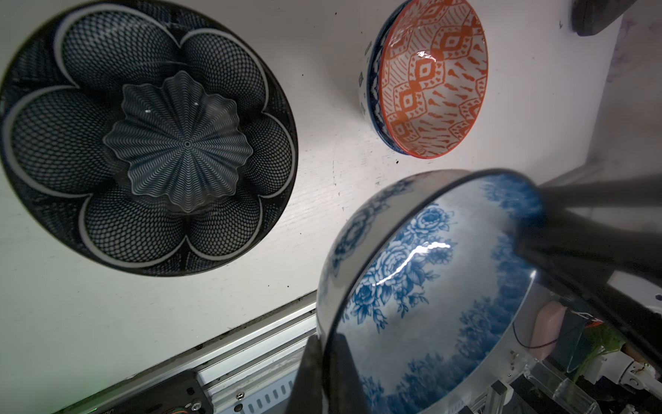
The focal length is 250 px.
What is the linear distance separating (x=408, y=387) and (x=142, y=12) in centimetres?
20.3

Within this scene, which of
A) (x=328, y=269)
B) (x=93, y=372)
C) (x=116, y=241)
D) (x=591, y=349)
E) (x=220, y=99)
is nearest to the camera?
(x=328, y=269)

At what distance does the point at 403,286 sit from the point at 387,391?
0.052 metres

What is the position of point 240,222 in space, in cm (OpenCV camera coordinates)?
(-5.4, 0.8, 15.0)

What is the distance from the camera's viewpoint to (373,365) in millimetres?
135

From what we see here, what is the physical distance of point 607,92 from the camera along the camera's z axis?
46.4cm

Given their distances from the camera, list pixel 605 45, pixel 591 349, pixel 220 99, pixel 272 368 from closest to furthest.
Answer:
pixel 220 99, pixel 272 368, pixel 605 45, pixel 591 349

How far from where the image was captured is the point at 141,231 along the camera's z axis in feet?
0.439

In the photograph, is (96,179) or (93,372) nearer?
(96,179)

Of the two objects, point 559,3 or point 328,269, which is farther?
point 559,3

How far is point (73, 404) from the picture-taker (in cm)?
23.6

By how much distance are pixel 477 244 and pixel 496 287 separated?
24mm

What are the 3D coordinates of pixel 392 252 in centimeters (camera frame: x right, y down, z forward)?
(3.6, 2.5, 14.6)

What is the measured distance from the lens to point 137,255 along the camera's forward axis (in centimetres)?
12.4

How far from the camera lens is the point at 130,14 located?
0.323 feet

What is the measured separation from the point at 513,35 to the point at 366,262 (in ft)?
1.305

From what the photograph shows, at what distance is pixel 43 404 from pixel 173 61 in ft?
1.016

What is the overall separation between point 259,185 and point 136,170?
0.068m

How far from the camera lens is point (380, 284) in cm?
14.9

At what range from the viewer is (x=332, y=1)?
218mm

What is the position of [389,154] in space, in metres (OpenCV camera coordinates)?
(0.070, -0.058, 0.298)

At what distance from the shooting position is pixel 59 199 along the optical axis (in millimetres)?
108

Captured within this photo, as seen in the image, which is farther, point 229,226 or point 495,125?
point 495,125
